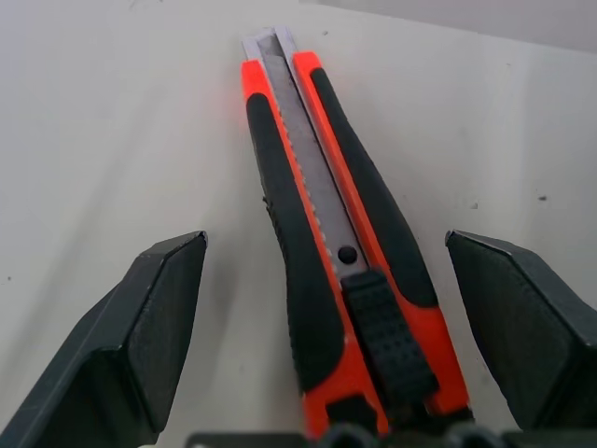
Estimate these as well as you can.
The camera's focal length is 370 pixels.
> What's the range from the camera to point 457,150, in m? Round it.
About 0.13 m
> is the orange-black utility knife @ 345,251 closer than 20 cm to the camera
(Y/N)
Y
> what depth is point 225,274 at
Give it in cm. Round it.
About 11 cm
